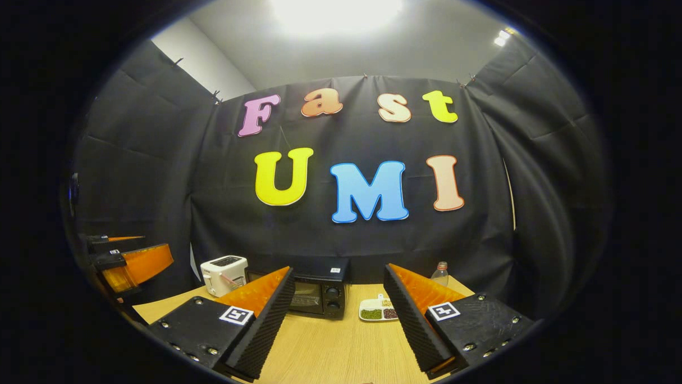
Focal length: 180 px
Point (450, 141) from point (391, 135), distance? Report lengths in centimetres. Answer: That's roughly 27.8cm.
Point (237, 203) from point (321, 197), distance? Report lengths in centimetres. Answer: That's roughly 39.4cm.
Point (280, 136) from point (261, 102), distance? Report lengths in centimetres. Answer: That's roughly 31.2cm.
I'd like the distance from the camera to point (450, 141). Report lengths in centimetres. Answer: The camera is 66.0cm from point (450, 141).
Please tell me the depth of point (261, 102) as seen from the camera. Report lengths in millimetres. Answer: It's 781mm away.
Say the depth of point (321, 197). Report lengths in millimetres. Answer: Point (321, 197) sits about 678mm away.
